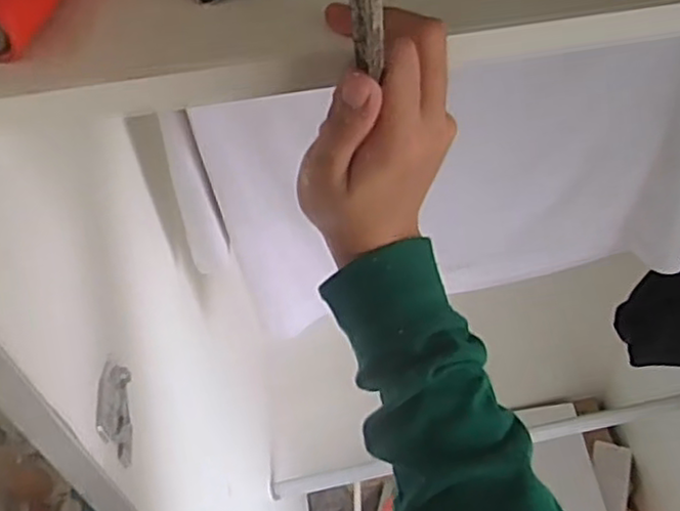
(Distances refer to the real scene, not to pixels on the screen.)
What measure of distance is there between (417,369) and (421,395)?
0.052 feet

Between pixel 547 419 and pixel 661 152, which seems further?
pixel 547 419

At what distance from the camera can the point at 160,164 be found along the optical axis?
24.66 inches

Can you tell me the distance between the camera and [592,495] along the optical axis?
153.3 centimetres

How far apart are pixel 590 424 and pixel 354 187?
56.88 inches

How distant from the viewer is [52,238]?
0.383 metres

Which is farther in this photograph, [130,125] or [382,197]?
[130,125]

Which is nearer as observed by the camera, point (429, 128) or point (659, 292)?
point (429, 128)

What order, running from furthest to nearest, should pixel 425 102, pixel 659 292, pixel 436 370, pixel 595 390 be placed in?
1. pixel 595 390
2. pixel 659 292
3. pixel 436 370
4. pixel 425 102

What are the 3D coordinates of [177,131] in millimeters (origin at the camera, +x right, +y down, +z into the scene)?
(-125, -97, 563)

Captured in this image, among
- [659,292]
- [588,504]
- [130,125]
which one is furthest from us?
[588,504]

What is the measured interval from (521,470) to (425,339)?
0.075 metres

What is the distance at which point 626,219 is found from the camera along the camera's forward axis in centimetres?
68.7

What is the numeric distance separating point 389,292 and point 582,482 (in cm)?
140.0

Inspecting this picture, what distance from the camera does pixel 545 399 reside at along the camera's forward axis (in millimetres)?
1872

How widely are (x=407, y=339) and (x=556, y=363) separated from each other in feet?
5.195

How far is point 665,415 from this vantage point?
53.30 inches

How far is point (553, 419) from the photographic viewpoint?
168.0 centimetres

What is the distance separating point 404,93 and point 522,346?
1672 mm

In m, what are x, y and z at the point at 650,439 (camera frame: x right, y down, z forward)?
(0.652, 0.386, 1.449)

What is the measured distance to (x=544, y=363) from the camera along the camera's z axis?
183.9cm

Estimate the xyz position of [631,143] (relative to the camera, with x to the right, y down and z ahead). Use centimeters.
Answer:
(26.8, -10.2, 62.6)

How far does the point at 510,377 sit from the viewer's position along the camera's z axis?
192.2 centimetres
